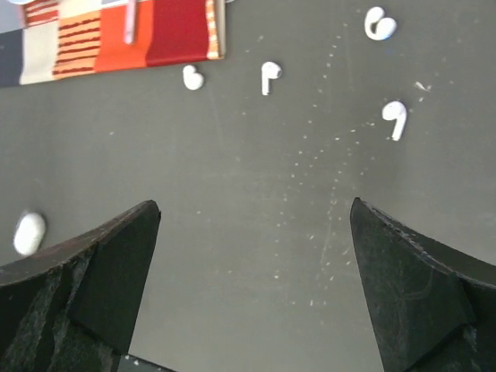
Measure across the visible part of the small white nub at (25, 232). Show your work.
Actual size ≈ 4.0 cm
Edge pixels: (16, 229), (42, 239)
Size in pixels = √((42 − 16)² + (239 − 229)²) = 28 px
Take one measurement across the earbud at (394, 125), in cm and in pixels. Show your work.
Actual size ≈ 3.2 cm
Edge pixels: (394, 101), (394, 140)
Size in pixels = 140 − 101 = 39 px
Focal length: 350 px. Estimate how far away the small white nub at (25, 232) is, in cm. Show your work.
Depth = focal length × actual size / size in pixels = 350 × 4.0 / 28 = 50.0 cm
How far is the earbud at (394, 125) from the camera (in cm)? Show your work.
Depth = focal length × actual size / size in pixels = 350 × 3.2 / 39 = 28.7 cm
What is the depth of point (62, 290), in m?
0.074
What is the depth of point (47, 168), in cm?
52.3
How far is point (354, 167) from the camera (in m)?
0.312
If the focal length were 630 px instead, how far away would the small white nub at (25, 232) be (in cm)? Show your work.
Depth = focal length × actual size / size in pixels = 630 × 4.0 / 28 = 90.0 cm
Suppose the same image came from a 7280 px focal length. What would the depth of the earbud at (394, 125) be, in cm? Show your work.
Depth = focal length × actual size / size in pixels = 7280 × 3.2 / 39 = 597.3 cm
